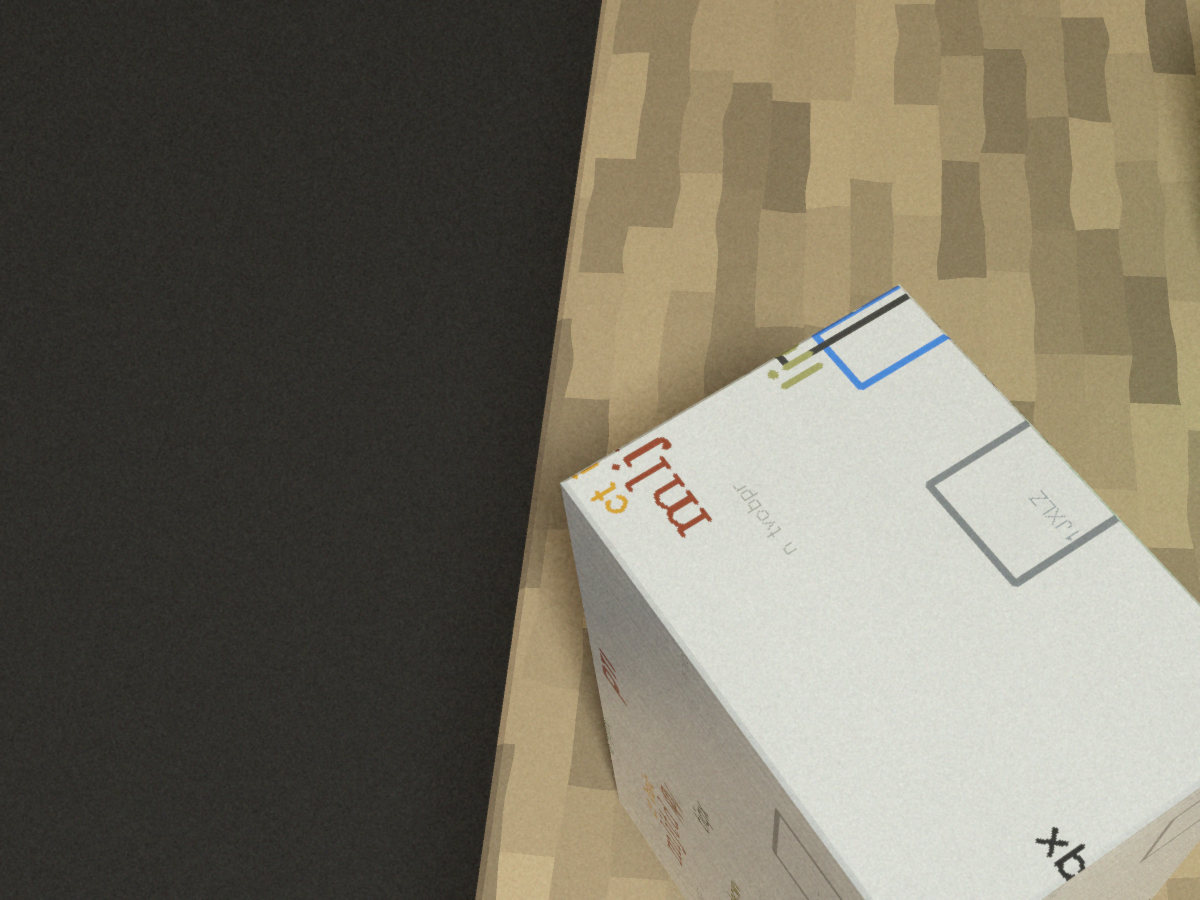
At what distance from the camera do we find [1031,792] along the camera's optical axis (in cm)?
23.1

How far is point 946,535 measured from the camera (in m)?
0.253

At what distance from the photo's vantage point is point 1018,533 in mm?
252

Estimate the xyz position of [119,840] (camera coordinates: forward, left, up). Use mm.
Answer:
(1113, 329, -268)

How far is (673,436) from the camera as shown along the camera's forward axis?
0.871ft

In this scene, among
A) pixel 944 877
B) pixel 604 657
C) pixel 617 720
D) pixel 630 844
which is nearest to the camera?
pixel 944 877

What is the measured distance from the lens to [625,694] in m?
0.313

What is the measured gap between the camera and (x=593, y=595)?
0.289m

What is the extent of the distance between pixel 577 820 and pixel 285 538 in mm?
857

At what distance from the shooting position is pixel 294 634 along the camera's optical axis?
1.183 meters

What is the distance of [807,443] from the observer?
10.35 inches

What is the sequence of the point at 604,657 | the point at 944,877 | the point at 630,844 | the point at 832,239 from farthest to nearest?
the point at 832,239 > the point at 630,844 > the point at 604,657 > the point at 944,877

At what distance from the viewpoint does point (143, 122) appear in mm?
1450

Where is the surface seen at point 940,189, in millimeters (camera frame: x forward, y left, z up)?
(491, -103, 79)

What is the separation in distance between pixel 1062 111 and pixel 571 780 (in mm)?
260

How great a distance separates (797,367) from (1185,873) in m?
0.191

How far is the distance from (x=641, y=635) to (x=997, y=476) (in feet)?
0.207

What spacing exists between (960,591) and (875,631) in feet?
0.049

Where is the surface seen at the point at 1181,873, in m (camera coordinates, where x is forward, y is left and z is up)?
(0.383, -0.137, -0.100)

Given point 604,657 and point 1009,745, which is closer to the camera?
point 1009,745

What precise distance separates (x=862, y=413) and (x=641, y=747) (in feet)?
0.322

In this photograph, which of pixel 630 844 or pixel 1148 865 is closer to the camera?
pixel 1148 865
